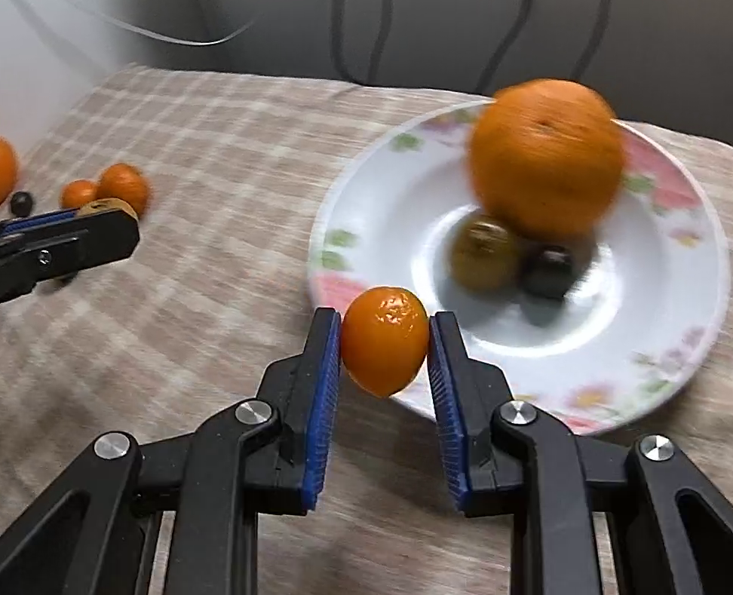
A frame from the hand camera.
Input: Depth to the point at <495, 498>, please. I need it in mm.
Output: 72 mm.
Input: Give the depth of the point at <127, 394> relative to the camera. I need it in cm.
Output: 20.5 cm.
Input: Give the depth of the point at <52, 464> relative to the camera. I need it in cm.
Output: 18.6 cm.
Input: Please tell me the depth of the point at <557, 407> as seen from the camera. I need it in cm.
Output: 14.5 cm.
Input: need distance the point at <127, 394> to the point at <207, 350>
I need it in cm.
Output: 4.9 cm.
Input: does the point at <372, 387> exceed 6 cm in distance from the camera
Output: Yep.
